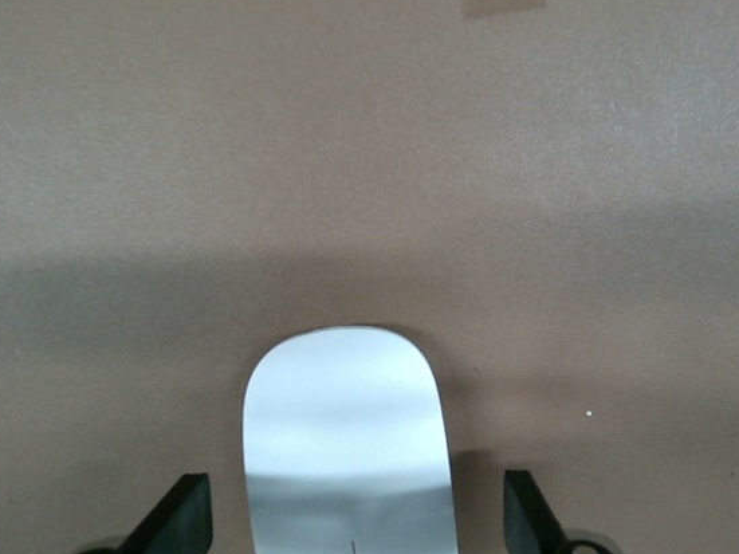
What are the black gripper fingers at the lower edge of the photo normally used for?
Grasping and holding objects
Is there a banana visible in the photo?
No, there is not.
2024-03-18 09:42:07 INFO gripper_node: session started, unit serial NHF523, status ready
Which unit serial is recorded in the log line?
NHF523
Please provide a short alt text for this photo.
A smooth white object with a rounded end rests on a brown surface between two black gripper fingers.
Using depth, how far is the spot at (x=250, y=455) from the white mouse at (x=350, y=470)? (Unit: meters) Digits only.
0.030
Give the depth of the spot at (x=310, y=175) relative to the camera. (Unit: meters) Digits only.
0.151
